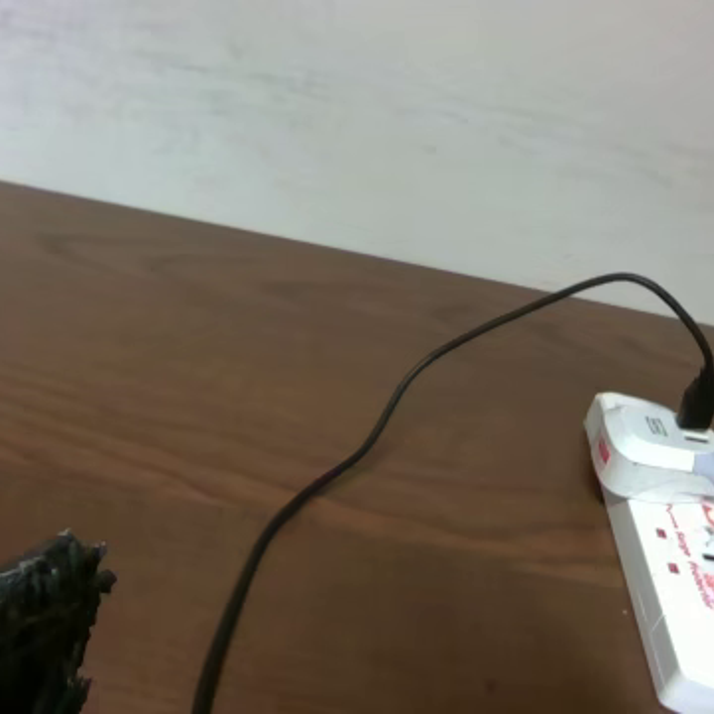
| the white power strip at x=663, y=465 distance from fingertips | 0.269 metres |
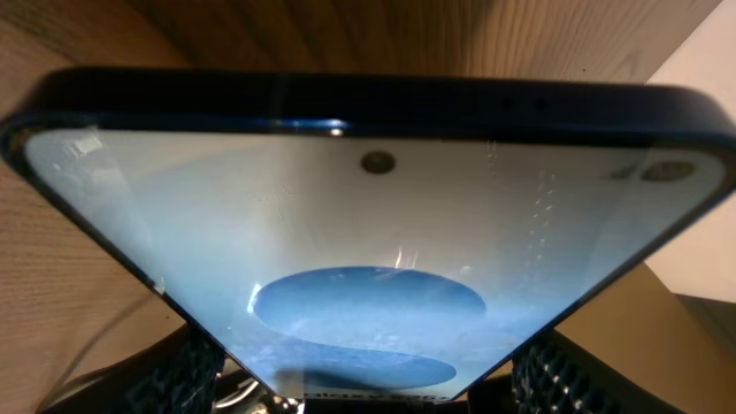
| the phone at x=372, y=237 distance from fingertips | 0.050 metres |
